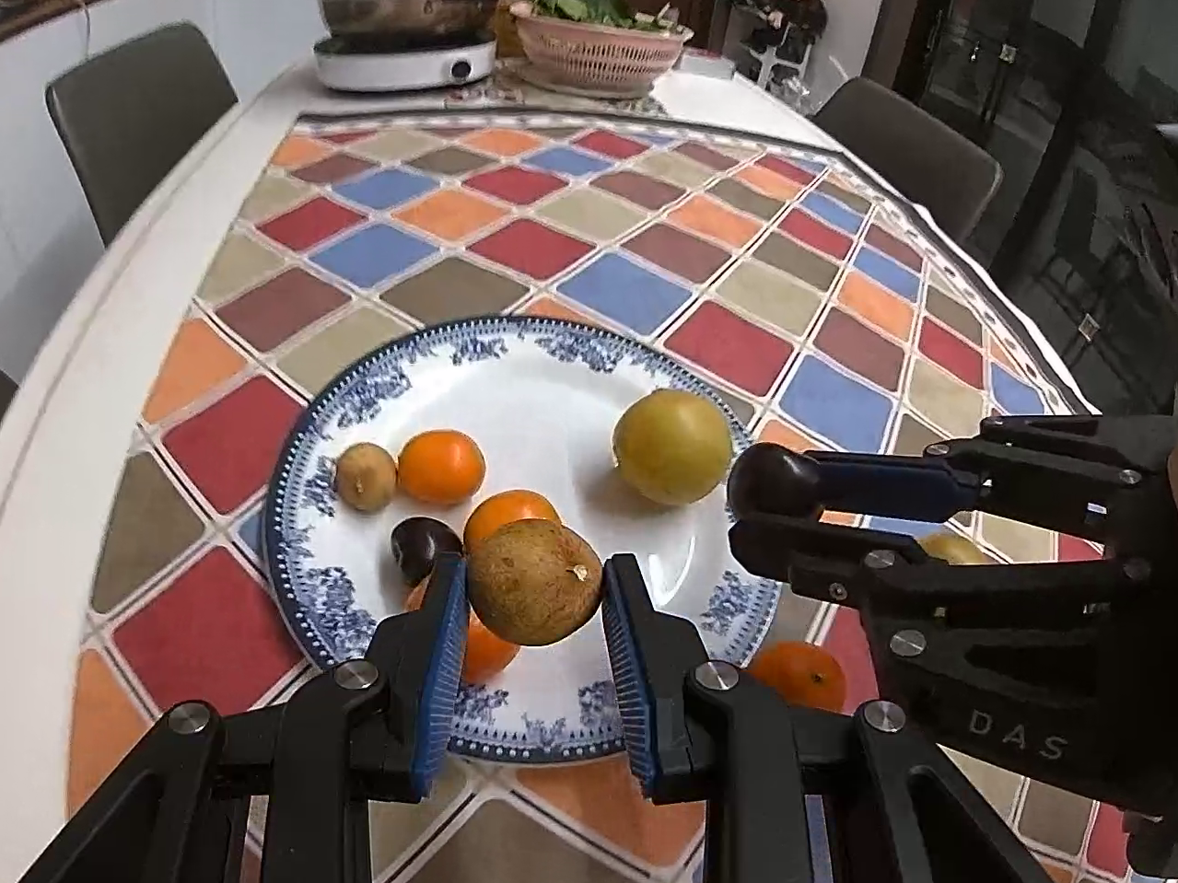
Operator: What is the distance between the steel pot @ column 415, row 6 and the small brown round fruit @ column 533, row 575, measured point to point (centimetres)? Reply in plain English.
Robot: It comes to 67.5cm.
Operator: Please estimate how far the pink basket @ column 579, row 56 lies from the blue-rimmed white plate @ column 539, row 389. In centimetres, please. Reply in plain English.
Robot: Roughly 52.8cm in a straight line.
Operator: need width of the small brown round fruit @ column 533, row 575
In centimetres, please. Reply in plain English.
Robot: Just about 2.5cm.
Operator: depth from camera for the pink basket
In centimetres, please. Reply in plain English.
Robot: About 57.9cm from the camera.
